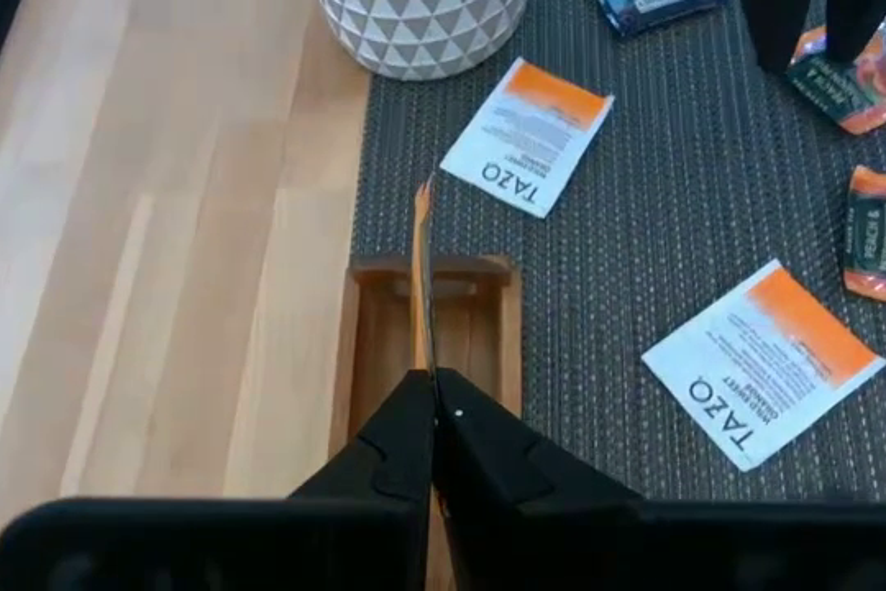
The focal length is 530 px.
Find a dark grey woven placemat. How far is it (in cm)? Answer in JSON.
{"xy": [706, 191], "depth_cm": 28.7}
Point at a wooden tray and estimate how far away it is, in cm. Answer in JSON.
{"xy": [476, 286], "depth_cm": 25.1}
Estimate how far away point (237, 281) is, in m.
0.32
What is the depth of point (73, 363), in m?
0.32
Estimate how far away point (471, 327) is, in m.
0.28
